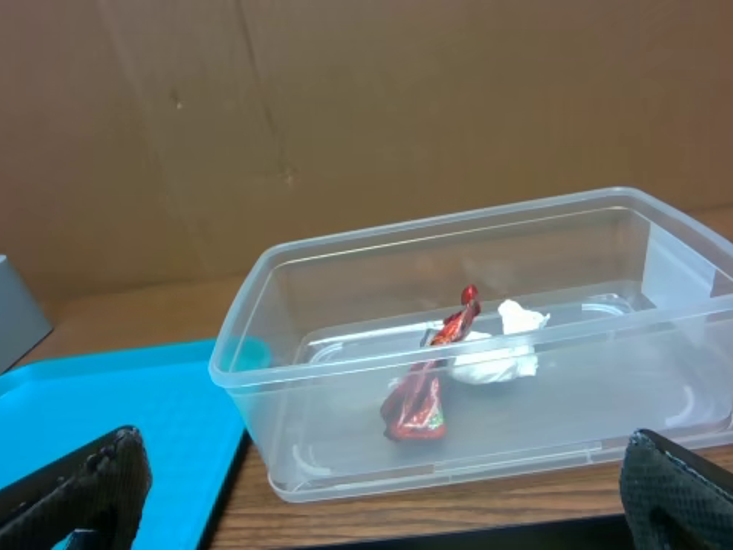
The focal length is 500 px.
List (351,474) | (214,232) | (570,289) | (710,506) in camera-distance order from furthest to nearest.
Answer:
(214,232) > (570,289) > (351,474) > (710,506)

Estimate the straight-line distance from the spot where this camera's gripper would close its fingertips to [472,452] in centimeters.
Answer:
22.3

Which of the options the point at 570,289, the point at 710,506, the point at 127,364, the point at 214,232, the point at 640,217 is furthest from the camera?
the point at 214,232

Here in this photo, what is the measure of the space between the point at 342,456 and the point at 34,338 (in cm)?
47.6

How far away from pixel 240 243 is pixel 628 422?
0.50m

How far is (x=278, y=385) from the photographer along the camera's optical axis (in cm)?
26.7

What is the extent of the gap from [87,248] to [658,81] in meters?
0.72

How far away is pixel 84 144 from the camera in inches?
23.76

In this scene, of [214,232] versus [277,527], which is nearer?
[277,527]

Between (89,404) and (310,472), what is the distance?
262 mm

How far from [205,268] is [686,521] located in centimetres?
65.5

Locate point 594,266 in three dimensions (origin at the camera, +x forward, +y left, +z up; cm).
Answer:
(43.1, -20.2, 0.7)

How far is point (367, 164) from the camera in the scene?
1.920 feet

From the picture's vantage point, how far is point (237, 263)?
2.178 ft

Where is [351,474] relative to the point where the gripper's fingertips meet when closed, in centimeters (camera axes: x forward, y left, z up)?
(21.5, 1.2, -9.0)

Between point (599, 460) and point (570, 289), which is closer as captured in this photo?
point (599, 460)

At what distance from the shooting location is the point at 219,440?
379mm

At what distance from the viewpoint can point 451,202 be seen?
59.9 centimetres

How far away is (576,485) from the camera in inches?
11.19

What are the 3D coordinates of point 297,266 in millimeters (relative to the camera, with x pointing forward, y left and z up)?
(428, 59, 7)

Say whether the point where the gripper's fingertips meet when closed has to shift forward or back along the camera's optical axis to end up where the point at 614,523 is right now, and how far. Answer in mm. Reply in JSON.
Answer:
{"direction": "forward", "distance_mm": 157}

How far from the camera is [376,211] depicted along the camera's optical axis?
0.61 meters

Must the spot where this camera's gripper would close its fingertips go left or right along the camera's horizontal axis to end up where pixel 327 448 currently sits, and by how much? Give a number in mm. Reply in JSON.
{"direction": "left", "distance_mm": 26}

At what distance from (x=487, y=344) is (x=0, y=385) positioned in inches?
19.48

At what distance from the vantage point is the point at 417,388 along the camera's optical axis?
0.881 ft

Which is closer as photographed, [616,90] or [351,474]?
[351,474]

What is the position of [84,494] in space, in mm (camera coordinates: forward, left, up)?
(77, 43, -34)
